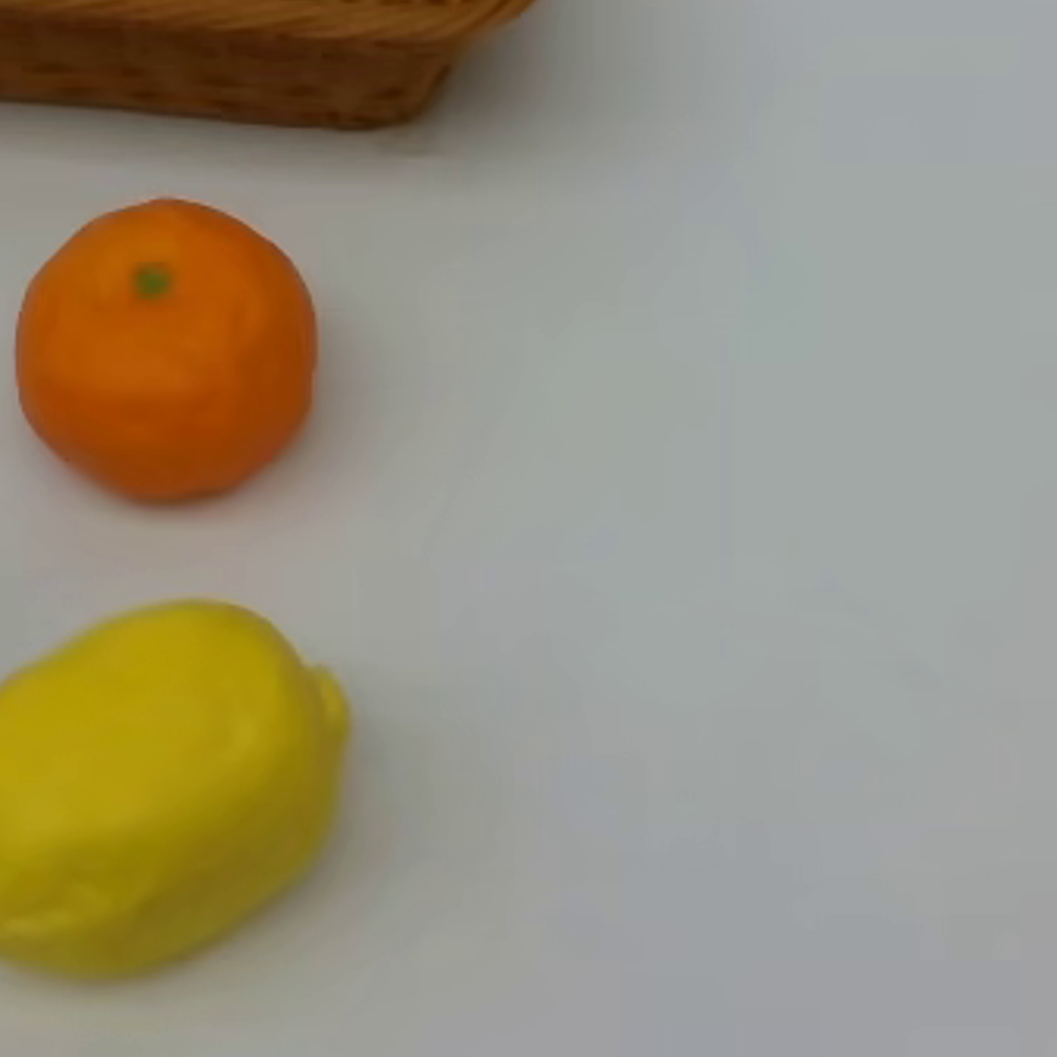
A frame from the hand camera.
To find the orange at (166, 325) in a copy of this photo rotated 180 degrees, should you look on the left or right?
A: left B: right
B
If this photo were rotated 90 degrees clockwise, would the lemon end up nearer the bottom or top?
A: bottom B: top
B
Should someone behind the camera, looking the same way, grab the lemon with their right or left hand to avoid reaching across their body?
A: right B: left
B
